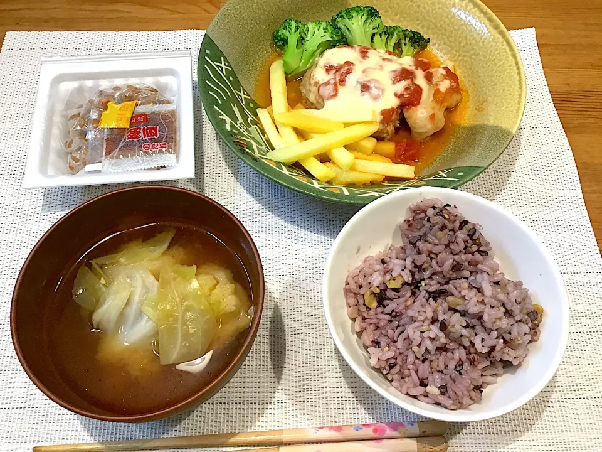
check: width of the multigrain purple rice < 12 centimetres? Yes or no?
yes

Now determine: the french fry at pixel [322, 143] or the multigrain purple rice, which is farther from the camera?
the french fry

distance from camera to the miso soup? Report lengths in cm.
about 29.0 centimetres

